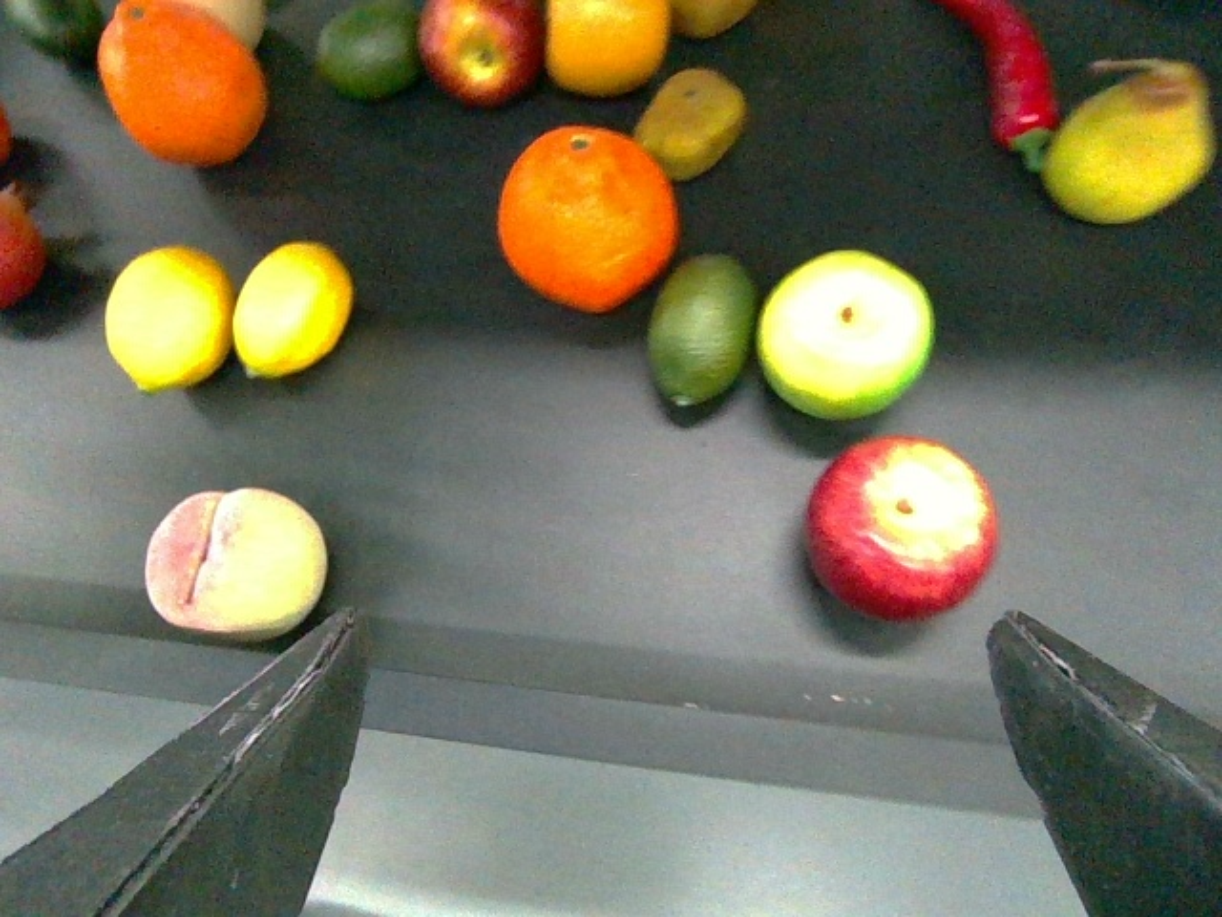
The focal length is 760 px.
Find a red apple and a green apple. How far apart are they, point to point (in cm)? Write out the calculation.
Red apple: at (900, 528), depth ≈ 32.5 cm
Green apple: at (844, 331), depth ≈ 36.8 cm
Gap across the image ≈ 9.3 cm
Depth gap = 36.8 − 32.5 = 4.3 cm
Total distance = √(gap across the image² + depth gap²) = √(9.3² + 4.3²) = 10.2 cm
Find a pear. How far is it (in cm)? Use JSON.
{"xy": [1129, 142], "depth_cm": 39.8}
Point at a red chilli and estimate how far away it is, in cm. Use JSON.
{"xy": [1016, 73], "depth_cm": 45.3}
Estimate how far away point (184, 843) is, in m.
0.063
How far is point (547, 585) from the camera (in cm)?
40.3
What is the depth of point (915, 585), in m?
0.315
